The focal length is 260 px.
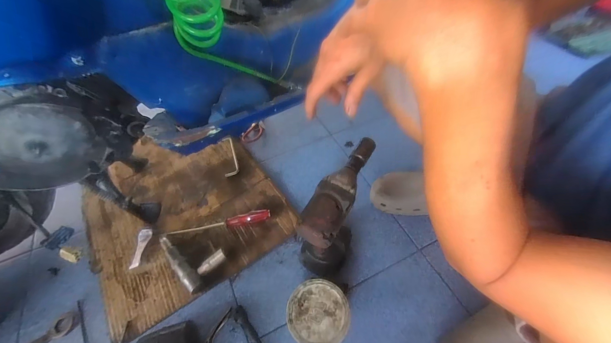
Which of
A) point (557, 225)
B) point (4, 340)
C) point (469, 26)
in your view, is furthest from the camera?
point (4, 340)

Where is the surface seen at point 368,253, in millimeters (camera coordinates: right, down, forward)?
(141, 182, 576)

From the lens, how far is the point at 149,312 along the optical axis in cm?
51.7

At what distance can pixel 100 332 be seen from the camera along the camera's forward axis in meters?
0.507

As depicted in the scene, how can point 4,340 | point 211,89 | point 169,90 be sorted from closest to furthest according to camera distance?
point 169,90 → point 211,89 → point 4,340

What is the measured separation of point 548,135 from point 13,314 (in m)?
0.989

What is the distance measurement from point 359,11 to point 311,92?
0.436ft

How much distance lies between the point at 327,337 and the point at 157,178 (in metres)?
0.595

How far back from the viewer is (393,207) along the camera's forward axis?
61.3 cm

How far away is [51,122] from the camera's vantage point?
1.190 feet

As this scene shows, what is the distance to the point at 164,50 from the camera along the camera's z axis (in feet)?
1.213

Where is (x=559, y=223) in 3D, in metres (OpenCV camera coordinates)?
(0.300, 0.061, 0.306)

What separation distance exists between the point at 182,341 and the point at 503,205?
0.524 metres

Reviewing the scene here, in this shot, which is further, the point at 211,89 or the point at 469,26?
the point at 211,89

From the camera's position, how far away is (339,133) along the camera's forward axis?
0.796 metres

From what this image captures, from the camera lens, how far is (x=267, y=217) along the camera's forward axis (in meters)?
0.614

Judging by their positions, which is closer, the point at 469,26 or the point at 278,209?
the point at 469,26

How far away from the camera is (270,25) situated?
545 millimetres

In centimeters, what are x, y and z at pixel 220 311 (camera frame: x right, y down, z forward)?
(-17.0, 28.0, 51.7)

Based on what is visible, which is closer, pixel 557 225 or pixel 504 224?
pixel 504 224

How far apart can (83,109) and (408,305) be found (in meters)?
0.664

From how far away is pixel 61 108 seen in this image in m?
0.365

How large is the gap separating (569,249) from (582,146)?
0.586ft
